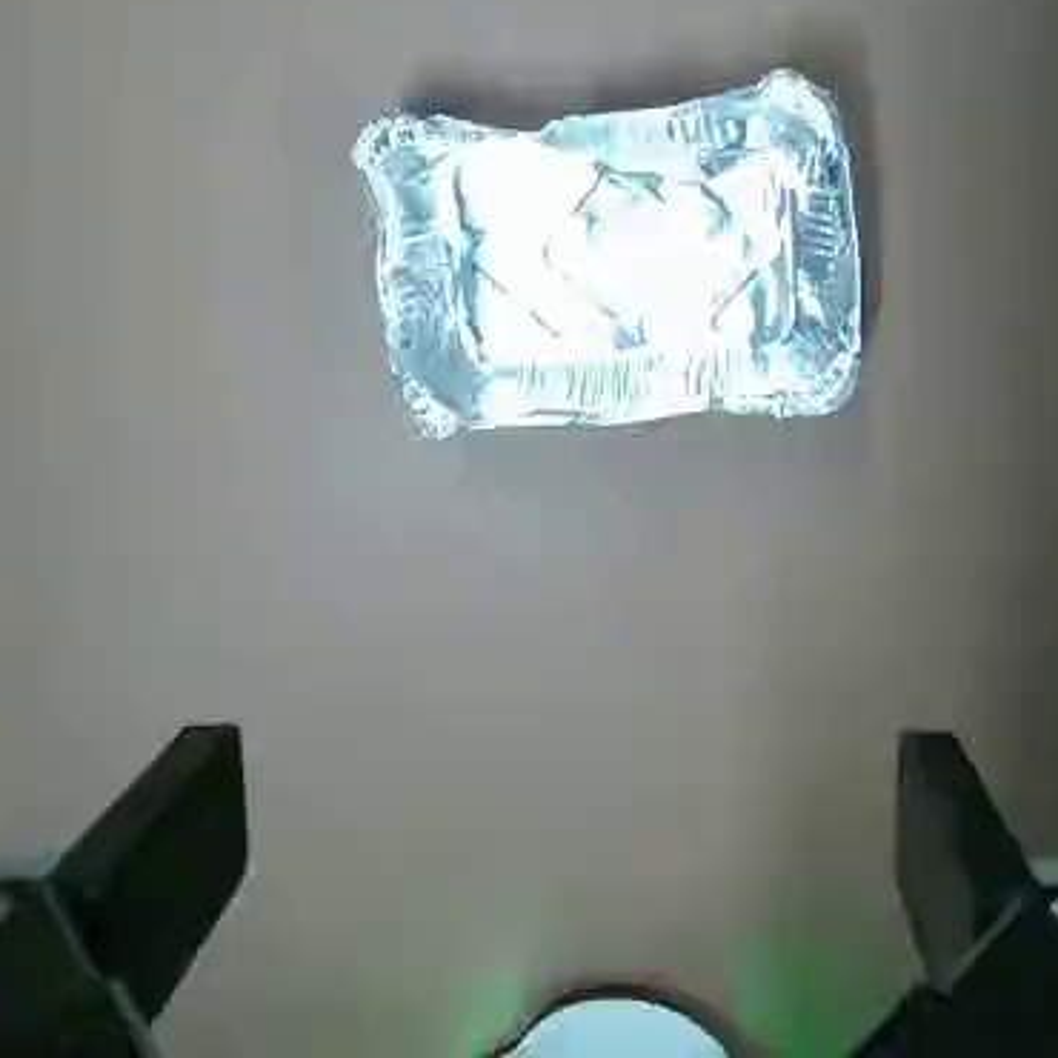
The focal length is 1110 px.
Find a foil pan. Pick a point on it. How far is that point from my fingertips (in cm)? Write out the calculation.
Where the fingertips would meet: pixel (578, 747), depth ≈ 15.6 cm
Foil pan: pixel (641, 264), depth ≈ 54.6 cm
Forward = object depth − fingertip depth = 54.6 − 15.6 = 39.0 cm
Right of the fingertips ≈ 1.1 cm
Down from the fingertips ≈ -11.1 cm
Total distance = √(forward² + right² + down²) = √(39.0² + 1.1² + (-11.1)²) = 40.6 cm
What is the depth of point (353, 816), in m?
0.67
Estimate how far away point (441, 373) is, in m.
0.56
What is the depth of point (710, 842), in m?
0.65
